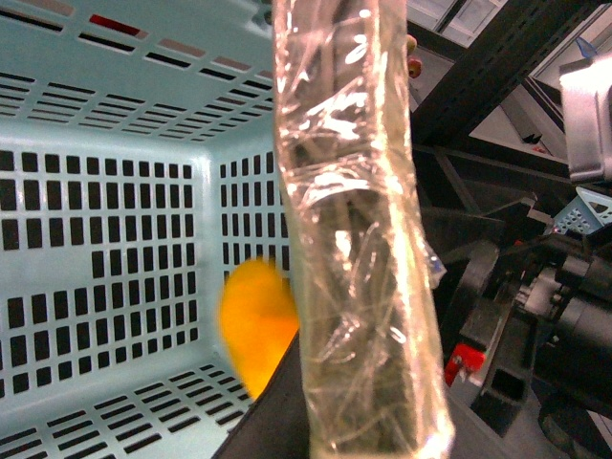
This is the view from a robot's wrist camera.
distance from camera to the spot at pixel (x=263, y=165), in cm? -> 29.7 cm
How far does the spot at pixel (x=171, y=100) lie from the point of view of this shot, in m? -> 0.237 m
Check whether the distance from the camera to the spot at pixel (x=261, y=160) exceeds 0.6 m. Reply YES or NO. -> NO
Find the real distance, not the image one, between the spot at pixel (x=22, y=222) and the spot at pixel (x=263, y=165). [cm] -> 17.9 cm
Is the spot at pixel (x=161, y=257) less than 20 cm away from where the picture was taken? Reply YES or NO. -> NO
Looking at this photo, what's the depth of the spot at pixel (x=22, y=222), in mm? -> 272 mm
